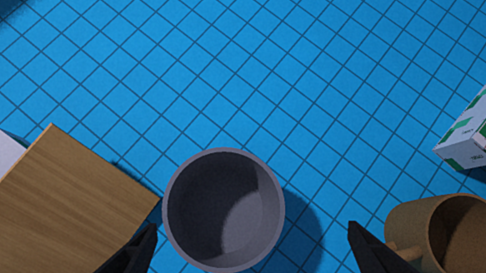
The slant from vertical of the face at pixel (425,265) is 2 deg.
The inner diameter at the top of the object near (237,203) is 3.4 in.
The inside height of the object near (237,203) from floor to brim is 2.6 in.
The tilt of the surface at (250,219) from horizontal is 0 deg.
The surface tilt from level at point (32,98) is 0 deg.
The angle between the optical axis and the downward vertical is 14 deg.
